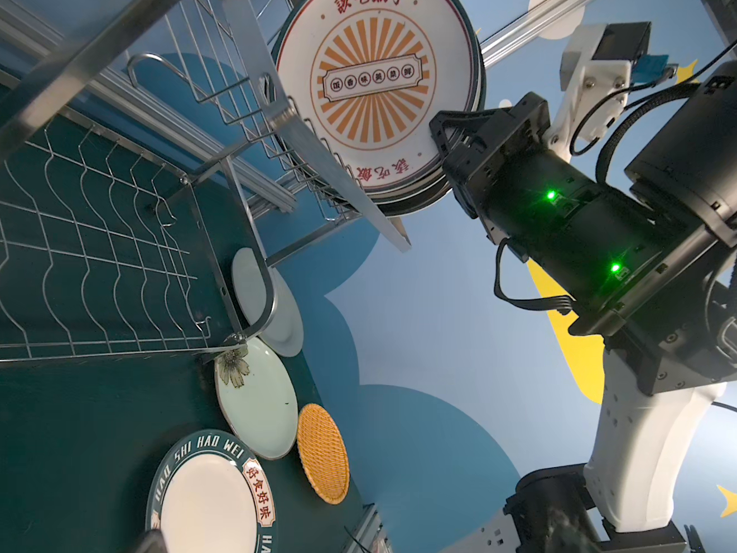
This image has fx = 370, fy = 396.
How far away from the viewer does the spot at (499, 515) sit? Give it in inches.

17.2

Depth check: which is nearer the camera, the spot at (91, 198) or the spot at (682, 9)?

spot at (91, 198)

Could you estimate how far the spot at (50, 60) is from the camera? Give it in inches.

6.8

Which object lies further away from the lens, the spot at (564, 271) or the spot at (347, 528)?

spot at (347, 528)

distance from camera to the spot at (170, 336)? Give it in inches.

18.5

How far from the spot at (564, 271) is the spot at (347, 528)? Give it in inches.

25.3

